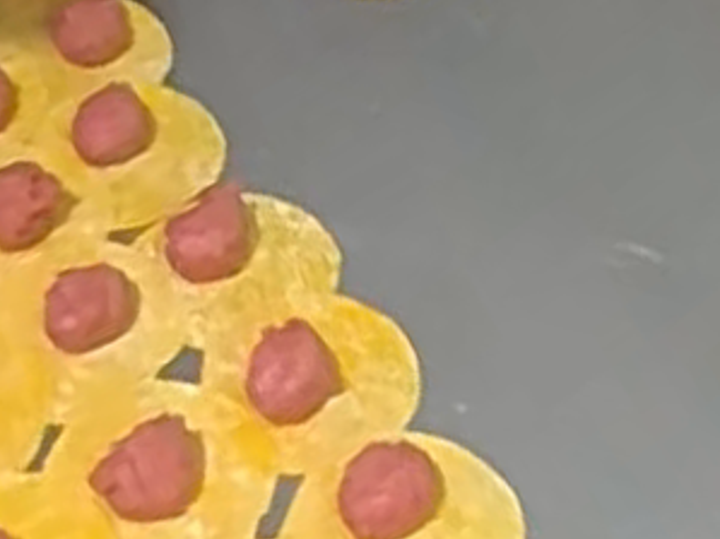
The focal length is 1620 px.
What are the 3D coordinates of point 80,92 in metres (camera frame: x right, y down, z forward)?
(-0.124, -0.079, 0.716)

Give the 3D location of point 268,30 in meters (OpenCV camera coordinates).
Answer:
(-0.044, -0.114, 0.767)

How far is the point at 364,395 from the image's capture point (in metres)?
0.613

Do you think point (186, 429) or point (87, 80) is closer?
point (186, 429)

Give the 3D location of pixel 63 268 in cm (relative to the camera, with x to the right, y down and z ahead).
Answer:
(-11.9, -0.1, 65.0)

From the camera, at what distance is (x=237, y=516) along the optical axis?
0.582 meters

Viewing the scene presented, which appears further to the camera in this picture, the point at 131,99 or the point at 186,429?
the point at 131,99

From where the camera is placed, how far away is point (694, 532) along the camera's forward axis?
1.894 ft

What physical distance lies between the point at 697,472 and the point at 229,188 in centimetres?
22.4

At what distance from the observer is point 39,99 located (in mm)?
713

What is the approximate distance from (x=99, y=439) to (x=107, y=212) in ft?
0.357

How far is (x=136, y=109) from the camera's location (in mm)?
699

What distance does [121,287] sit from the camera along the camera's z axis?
2.084ft

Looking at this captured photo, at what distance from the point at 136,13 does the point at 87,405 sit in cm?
21.8

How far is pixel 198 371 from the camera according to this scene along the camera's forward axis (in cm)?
62.7

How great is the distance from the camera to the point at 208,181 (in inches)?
26.86

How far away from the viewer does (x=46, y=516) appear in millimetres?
587

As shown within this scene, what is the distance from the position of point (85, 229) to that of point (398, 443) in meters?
0.171

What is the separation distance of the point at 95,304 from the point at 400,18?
0.749 ft
